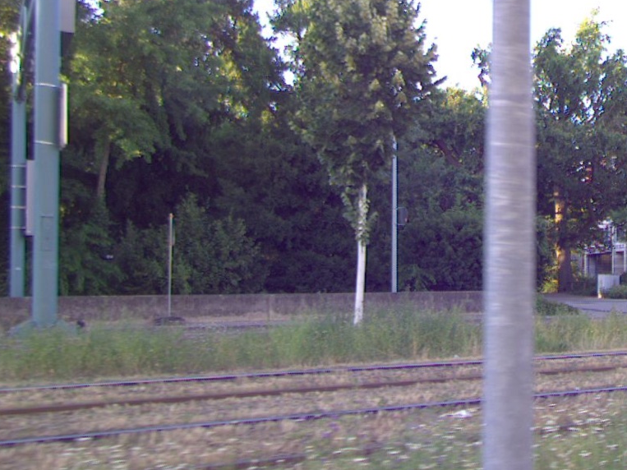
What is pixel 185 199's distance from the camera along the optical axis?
2591 cm

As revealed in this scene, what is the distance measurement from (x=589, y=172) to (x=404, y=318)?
42856mm

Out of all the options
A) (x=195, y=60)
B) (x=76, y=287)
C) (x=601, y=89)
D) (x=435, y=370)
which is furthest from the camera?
(x=601, y=89)

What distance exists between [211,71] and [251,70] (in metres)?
24.9

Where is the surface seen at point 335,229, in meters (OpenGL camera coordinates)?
(0.79, 0.17, -27.47)

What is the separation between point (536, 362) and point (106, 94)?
675 inches

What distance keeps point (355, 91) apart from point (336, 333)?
4.38 meters

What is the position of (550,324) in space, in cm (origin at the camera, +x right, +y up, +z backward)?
(446, -163, -1472)

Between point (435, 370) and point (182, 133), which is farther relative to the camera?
point (182, 133)

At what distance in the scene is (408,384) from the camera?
8.54 metres

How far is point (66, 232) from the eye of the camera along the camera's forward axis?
25.7 metres

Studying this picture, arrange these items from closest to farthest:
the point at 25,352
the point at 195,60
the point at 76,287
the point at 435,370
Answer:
the point at 435,370 → the point at 25,352 → the point at 76,287 → the point at 195,60

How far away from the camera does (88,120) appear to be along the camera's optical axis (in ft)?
94.7

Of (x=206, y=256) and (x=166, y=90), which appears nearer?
(x=206, y=256)

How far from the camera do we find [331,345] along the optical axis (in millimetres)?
11845

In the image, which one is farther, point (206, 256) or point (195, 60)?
point (195, 60)

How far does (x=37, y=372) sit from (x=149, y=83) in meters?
17.4

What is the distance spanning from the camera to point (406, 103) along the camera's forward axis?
49.3ft

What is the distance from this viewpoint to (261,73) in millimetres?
51742

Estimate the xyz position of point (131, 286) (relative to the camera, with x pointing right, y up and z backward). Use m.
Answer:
(-5.49, -1.53, -26.63)

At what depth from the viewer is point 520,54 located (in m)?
2.64

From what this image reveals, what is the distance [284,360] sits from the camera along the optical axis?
1122cm

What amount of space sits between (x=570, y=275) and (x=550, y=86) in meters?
13.4
